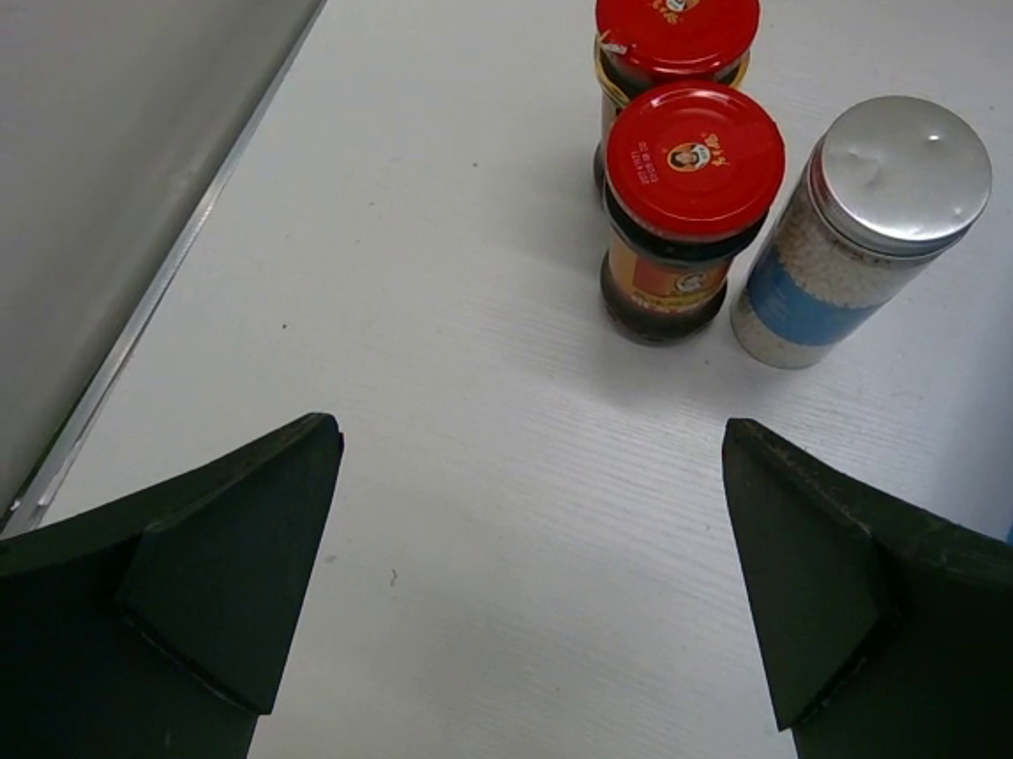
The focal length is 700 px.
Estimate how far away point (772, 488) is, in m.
0.115
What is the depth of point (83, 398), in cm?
39.4
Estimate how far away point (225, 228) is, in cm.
40.7
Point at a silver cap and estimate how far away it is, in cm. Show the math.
Location: (900, 180)
Endpoints: (823, 138), (978, 215)
Apparent span = √((978 - 823)² + (215 - 138)²) = 173 px
Physical span ≈ 5.6 cm
Distance = focal length × physical span / apparent span = 700 × 5.6 / 173 = 22.7 cm
